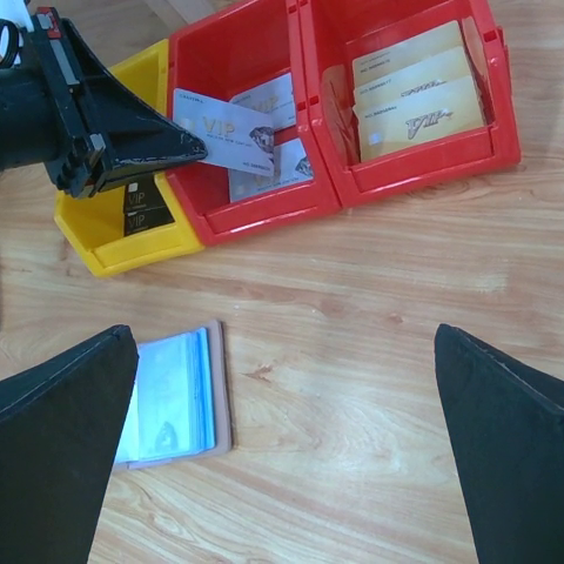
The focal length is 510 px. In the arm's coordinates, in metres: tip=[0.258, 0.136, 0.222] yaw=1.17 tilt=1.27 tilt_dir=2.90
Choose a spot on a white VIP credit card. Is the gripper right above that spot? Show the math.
White VIP credit card: pixel (220, 132)
Spot straight below the gripper: (422, 407)
Gap right in the image ≈ -0.122 m
Gap up in the image ≈ 0.208 m
Image right, in the arm's axes = (cos(yaw), sin(yaw)) = (cos(1.17), sin(1.17)) = (0.390, 0.921)
Image up, in the arm's axes = (-sin(yaw), cos(yaw)) = (-0.921, 0.390)
Move = gap right × image right + gap up × image up = -0.122 × (0.390, 0.921) + 0.208 × (-0.921, 0.390) = (-0.239, -0.031) m
New position = tip + move = (0.258, 0.136) + (-0.239, -0.031) = (0.019, 0.105) m
Length of the move = √((-0.239)² + (-0.031)²) = 0.241 m
Lined up (within 0.02 m)? 0.241 ≥ 0.02, so no
